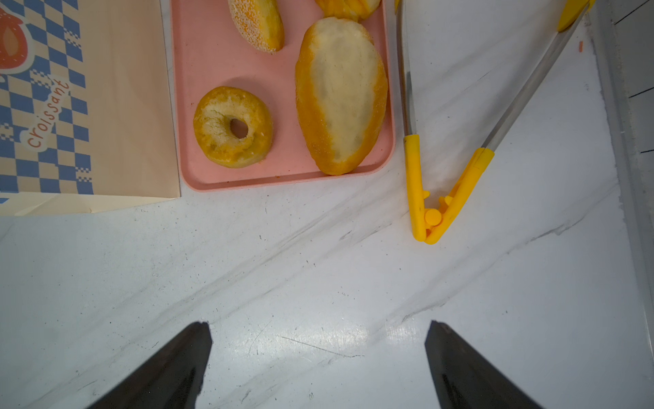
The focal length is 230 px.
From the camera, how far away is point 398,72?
257mm

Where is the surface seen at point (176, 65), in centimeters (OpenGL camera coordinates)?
(-18.7, 17.2, -30.3)

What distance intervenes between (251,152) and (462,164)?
23.0 cm

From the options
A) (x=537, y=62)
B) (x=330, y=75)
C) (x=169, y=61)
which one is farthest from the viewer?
(x=169, y=61)

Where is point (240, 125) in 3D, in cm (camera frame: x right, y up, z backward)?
(-9.6, 9.1, -28.4)

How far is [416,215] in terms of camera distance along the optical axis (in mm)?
235

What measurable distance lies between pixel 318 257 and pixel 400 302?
0.103 m

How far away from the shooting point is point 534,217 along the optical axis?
23.5 centimetres

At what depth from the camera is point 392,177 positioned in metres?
0.261

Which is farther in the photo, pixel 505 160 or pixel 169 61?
pixel 169 61

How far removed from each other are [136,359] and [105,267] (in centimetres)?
12.9

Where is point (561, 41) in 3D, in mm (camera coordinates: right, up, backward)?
(239, 149, -224)

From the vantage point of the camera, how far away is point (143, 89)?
275mm

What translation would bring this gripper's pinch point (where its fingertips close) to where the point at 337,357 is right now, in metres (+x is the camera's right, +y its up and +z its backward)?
(0.022, -0.116, -0.173)

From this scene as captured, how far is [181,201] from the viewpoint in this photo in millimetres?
309

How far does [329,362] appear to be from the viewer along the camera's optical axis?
0.269 meters

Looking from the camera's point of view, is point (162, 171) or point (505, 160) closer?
point (505, 160)

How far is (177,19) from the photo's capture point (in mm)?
308

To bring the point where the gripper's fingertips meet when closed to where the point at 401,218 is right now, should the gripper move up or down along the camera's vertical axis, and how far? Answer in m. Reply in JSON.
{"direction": "up", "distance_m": 0.036}

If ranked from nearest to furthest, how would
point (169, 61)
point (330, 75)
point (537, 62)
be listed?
point (330, 75) < point (537, 62) < point (169, 61)

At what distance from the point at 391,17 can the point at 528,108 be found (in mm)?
174

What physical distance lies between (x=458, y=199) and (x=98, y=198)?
0.358 meters

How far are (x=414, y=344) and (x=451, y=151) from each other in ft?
0.665

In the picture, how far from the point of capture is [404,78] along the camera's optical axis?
0.792 ft

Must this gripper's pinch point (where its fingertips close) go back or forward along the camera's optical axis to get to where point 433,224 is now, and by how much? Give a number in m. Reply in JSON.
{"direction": "forward", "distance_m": 0.134}

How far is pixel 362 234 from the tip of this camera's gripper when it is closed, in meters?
0.179

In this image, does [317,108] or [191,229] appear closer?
[317,108]
